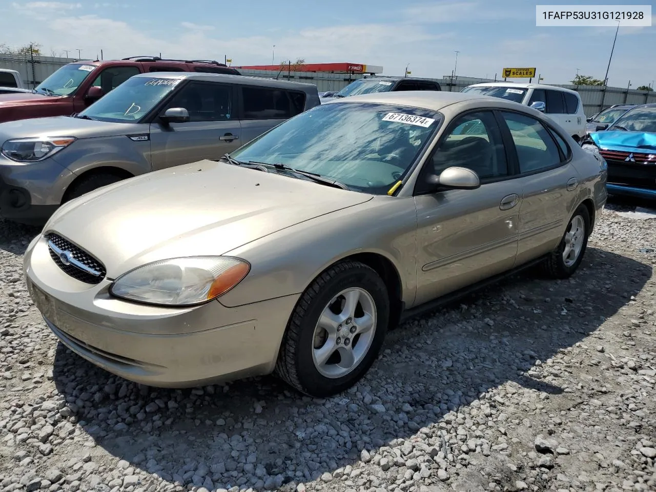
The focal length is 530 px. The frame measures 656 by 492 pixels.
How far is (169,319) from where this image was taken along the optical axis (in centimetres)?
224

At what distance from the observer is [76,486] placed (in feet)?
7.17

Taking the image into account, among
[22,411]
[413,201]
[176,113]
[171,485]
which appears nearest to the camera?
[171,485]

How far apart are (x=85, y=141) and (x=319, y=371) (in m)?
3.78

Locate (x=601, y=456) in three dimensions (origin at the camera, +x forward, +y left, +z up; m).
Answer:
(2.56, -1.33, -1.03)

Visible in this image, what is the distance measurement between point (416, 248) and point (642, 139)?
696cm

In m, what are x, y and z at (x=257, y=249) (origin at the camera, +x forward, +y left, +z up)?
(2.43, 0.33, -0.02)

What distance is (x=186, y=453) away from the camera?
240 cm

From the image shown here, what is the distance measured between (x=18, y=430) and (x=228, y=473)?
41.3 inches

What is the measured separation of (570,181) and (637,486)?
272 centimetres

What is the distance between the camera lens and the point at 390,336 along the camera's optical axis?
3.61 metres

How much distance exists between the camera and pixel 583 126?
1283 centimetres

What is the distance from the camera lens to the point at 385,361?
10.8ft

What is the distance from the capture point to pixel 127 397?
9.09 feet

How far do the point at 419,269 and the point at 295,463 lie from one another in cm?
136

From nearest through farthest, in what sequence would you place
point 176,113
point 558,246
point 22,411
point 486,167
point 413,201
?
1. point 22,411
2. point 413,201
3. point 486,167
4. point 558,246
5. point 176,113

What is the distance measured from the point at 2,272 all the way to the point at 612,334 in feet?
15.9

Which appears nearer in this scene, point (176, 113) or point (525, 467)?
point (525, 467)

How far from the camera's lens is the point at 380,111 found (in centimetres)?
367

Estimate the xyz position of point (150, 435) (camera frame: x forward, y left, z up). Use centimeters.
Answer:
(251, 85, -90)

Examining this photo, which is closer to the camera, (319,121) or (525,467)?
(525,467)

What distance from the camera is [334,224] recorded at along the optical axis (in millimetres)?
2723

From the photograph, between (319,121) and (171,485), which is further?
(319,121)
